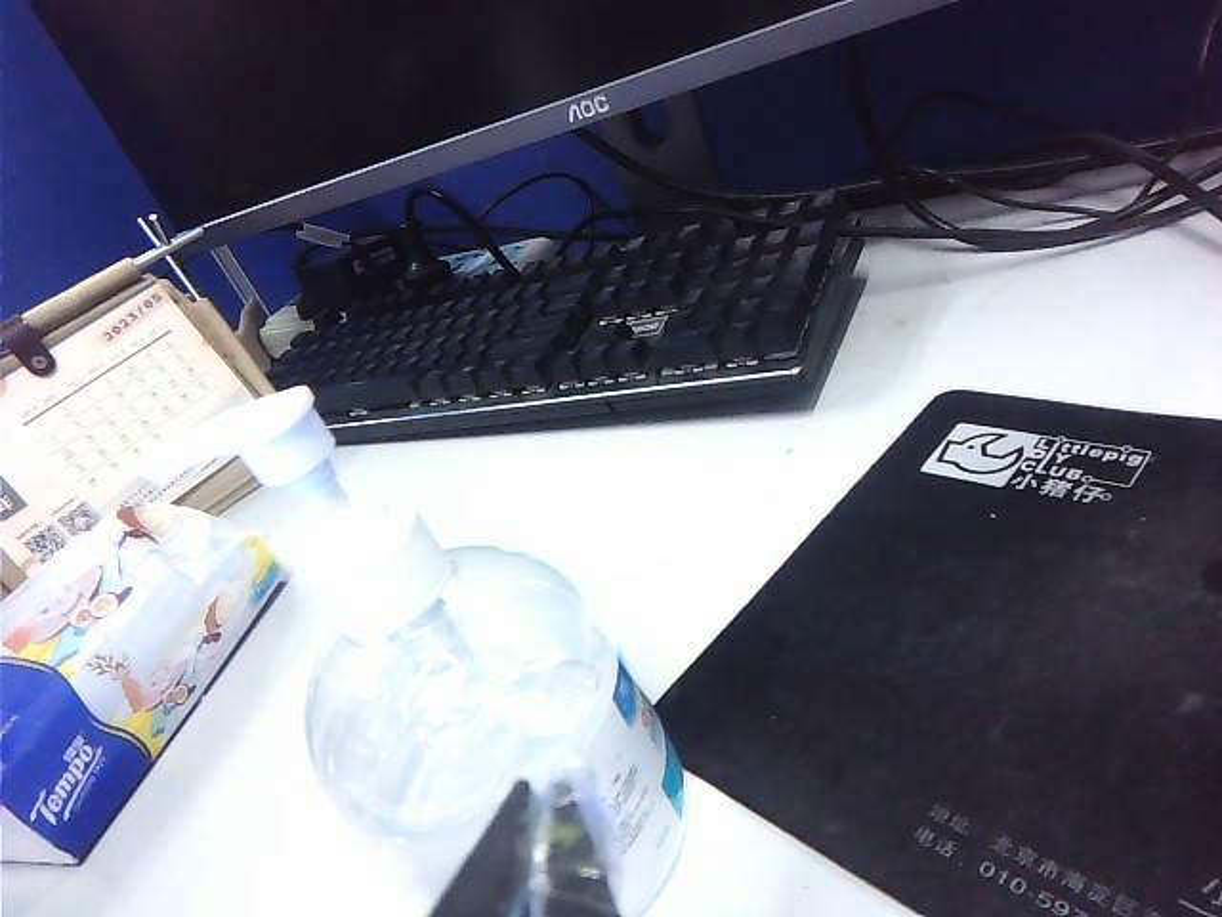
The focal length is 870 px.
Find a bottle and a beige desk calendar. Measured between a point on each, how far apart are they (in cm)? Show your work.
Bottle: at (468, 679), depth ≈ 20.4 cm
Beige desk calendar: at (146, 362), depth ≈ 53.4 cm
Offset in the image plane ≈ 27.8 cm
Depth offset = 53.4 - 20.4 = 33.0 cm
Distance = √(offset in the image plane² + depth offset²) = √(27.8² + 33.0²) = 43.1 cm
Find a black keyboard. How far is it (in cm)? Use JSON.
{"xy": [701, 316], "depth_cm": 42.8}
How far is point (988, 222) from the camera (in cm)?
49.9
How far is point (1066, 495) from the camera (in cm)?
30.7
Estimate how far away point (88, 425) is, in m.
0.518
